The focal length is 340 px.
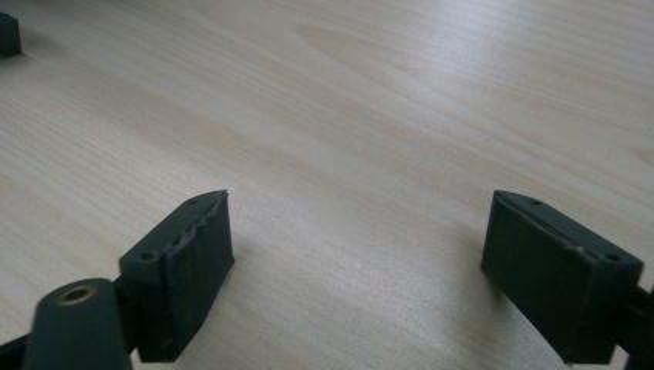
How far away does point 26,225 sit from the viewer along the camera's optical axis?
0.11 meters

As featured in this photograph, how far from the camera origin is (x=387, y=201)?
0.378 ft

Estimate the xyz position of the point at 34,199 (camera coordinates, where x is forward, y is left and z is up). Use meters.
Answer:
(0.116, 0.101, -0.005)

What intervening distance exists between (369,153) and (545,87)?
0.276ft

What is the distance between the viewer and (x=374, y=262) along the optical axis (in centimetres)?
10.5

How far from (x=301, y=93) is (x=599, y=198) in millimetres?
116

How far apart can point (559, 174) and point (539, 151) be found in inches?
0.43

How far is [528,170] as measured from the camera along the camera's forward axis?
0.12 m

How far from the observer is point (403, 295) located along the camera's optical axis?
3.93 inches

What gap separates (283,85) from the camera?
5.57 inches

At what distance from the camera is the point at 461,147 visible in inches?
4.97

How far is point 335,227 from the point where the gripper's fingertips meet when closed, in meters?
0.01

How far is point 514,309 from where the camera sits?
3.84 inches

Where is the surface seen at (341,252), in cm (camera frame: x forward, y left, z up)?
(10.6, -0.5, -2.1)

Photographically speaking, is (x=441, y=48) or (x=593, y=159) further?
(x=441, y=48)

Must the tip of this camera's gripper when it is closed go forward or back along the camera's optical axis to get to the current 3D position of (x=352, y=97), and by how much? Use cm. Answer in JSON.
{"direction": "forward", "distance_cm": 2.6}

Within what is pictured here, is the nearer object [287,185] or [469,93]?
[287,185]

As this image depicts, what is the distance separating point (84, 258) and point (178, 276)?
0.06 metres

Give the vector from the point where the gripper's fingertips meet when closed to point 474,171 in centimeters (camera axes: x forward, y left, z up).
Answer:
(0.9, -4.5, 1.1)

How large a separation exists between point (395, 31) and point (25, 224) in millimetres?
165

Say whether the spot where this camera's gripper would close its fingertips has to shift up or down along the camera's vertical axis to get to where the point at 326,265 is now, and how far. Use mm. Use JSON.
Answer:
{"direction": "down", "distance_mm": 19}

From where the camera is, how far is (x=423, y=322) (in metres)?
0.10

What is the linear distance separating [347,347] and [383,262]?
2.7cm

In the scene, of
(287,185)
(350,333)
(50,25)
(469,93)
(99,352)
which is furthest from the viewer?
(50,25)

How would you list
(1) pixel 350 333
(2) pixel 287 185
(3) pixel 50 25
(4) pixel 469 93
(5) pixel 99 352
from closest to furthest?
1. (5) pixel 99 352
2. (1) pixel 350 333
3. (2) pixel 287 185
4. (4) pixel 469 93
5. (3) pixel 50 25

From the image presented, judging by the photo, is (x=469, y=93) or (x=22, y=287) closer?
(x=22, y=287)

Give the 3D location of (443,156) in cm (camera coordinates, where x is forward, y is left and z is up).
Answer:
(12.4, -4.3, 1.0)
